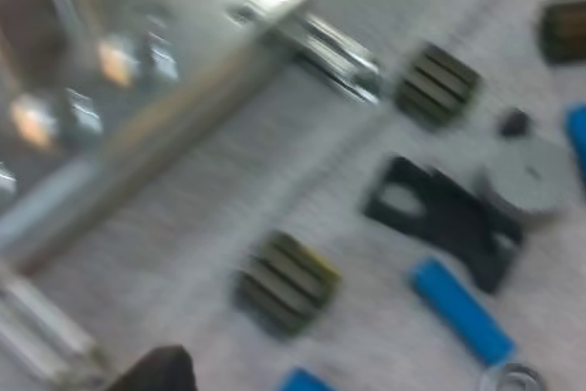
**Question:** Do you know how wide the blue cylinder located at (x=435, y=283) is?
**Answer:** 0.7in

